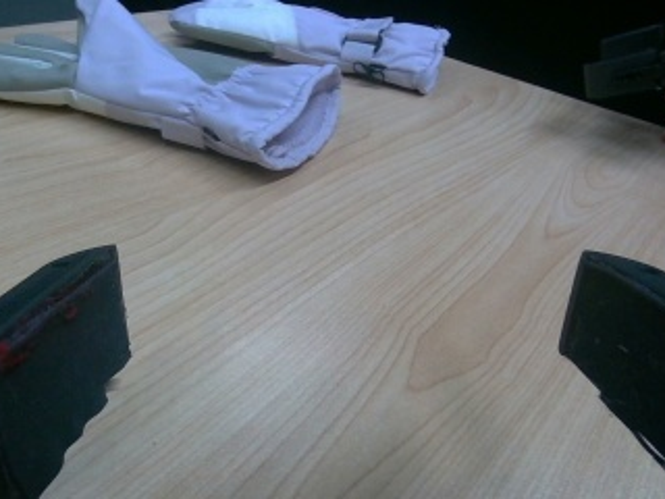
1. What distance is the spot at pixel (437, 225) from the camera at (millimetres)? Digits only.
235
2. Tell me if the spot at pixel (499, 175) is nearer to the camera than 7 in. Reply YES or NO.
NO.
